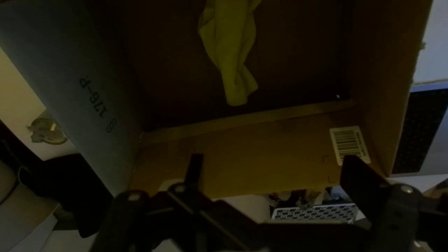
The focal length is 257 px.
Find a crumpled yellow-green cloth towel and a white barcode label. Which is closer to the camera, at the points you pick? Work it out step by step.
Crumpled yellow-green cloth towel: pixel (229, 45), depth ≈ 47.7 cm
White barcode label: pixel (348, 141), depth ≈ 43.2 cm
Comparison: 43.2 < 47.7
Closer to the camera: white barcode label
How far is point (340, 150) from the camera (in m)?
0.426
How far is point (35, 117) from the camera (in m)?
0.674
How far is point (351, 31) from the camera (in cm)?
46.1
